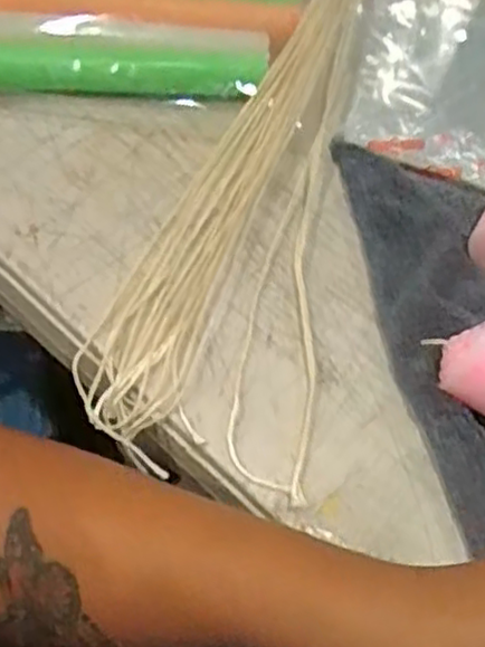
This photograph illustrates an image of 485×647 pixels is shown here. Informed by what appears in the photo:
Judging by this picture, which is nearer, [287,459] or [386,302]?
[287,459]

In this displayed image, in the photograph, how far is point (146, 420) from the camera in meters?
0.359

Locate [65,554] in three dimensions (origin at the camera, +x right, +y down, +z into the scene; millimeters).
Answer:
(-68, 90, 288)

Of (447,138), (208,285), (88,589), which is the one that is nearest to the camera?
(88,589)

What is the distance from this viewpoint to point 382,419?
36.4 cm

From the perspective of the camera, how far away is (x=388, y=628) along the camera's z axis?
0.252 m

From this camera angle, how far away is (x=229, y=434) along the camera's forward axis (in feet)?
1.157

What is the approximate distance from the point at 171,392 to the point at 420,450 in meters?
0.120

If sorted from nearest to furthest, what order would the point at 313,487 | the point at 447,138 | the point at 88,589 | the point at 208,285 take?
the point at 88,589
the point at 313,487
the point at 208,285
the point at 447,138

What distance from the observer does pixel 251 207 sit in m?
0.413

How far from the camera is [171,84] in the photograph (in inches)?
17.85

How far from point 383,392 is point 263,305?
7.5 centimetres

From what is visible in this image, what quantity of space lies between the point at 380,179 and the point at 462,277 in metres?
0.073

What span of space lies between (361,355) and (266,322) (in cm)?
5.0

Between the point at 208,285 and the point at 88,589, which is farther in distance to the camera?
the point at 208,285

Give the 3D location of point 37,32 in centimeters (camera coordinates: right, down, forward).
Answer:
(-11.3, -15.7, 43.9)

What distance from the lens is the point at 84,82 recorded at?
0.440 metres

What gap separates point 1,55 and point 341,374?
0.840ft

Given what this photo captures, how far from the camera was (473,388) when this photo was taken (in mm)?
351

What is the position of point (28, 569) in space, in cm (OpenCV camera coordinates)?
(-8.3, 9.6, 28.8)

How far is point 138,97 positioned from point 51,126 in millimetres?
52

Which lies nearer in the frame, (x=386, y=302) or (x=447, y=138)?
(x=386, y=302)

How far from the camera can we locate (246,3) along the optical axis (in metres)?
0.481
